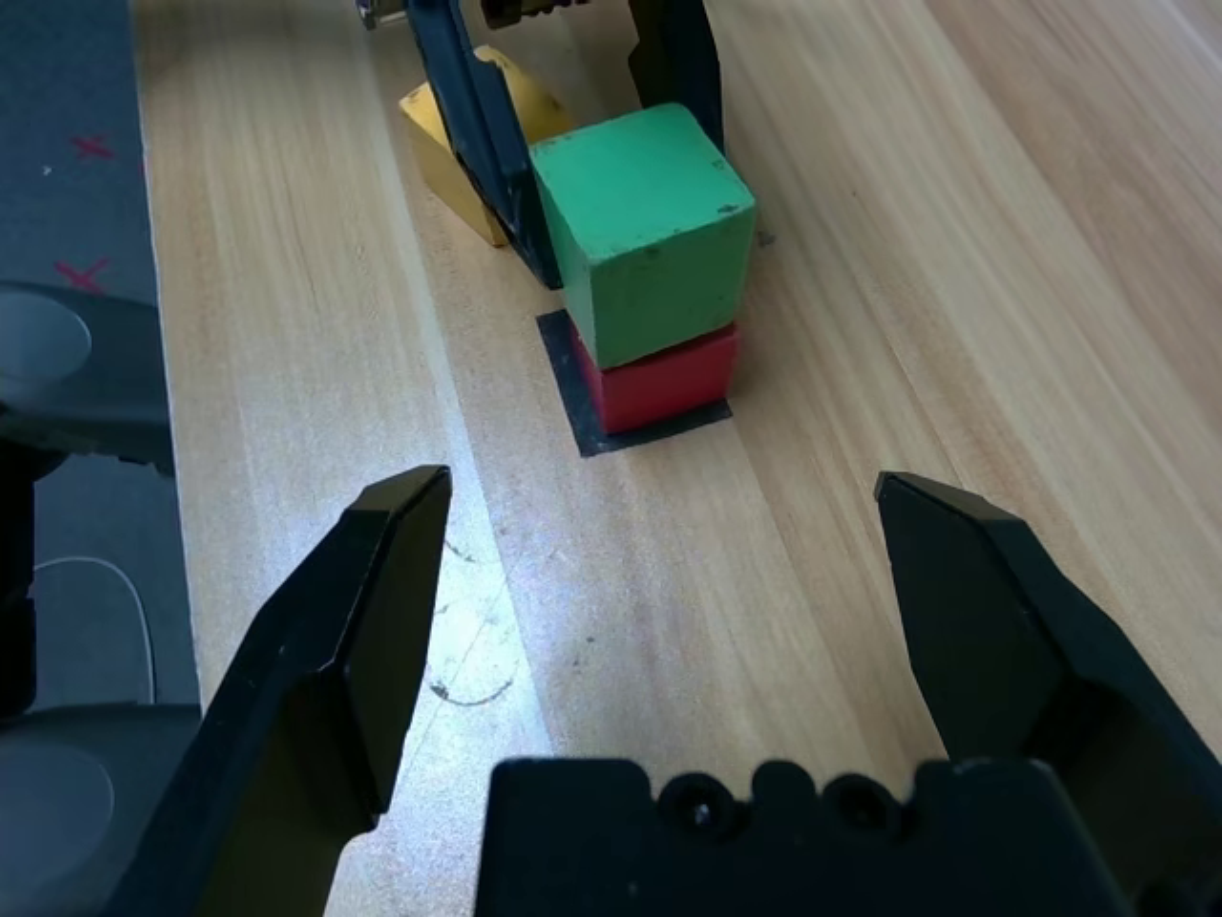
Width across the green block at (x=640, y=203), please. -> 0.048 m, roughly.
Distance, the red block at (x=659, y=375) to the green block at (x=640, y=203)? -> Around 0.056 m.
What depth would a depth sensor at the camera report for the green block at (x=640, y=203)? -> I'd say 0.173 m.
